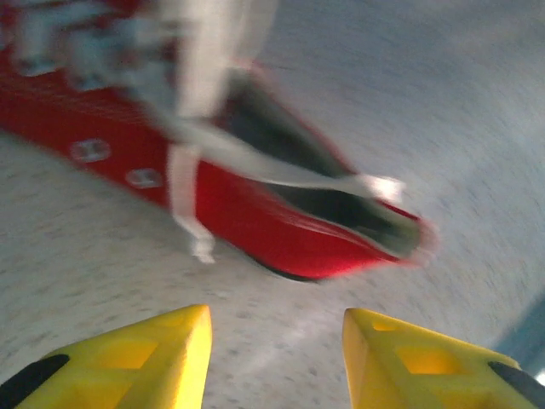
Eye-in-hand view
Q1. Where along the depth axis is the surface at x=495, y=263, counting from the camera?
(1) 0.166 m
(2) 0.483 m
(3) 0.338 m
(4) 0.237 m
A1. 4

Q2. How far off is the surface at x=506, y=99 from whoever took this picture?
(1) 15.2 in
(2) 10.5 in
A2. 2

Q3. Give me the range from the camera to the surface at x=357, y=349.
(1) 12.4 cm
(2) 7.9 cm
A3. 2

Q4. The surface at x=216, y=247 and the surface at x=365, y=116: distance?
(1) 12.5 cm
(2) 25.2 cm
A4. 1

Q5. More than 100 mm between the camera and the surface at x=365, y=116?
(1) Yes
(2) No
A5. 1

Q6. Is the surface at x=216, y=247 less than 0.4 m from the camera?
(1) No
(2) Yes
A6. 2

